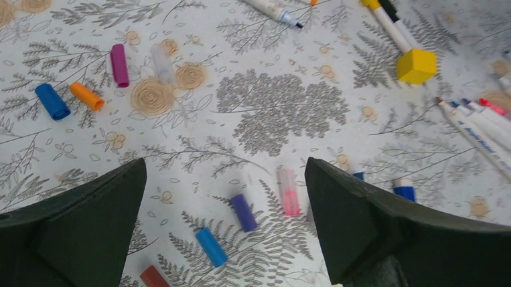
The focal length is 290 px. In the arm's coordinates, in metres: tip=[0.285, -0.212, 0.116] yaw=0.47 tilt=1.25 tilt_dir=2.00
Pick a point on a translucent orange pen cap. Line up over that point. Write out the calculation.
Translucent orange pen cap: pixel (82, 92)
Where the gripper would land: (210, 195)
Gap right in the image: about -0.118 m
Gap up in the image: about 0.087 m
Image right, in the arm's axes = (cos(yaw), sin(yaw)) = (cos(0.47), sin(0.47)) = (0.892, 0.453)
Image up, in the arm's axes = (-sin(yaw), cos(yaw)) = (-0.453, 0.892)
Move = gap right * image right + gap up * image up = -0.118 * (0.892, 0.453) + 0.087 * (-0.453, 0.892) = (-0.145, 0.024) m
Target = tip + move = (0.285, -0.212) + (-0.145, 0.024) = (0.140, -0.188) m
Distance to move = sqrt((-0.145)^2 + 0.024^2) = 0.147 m
Already lined up (within 0.02 m)? 0.147 >= 0.02, so no
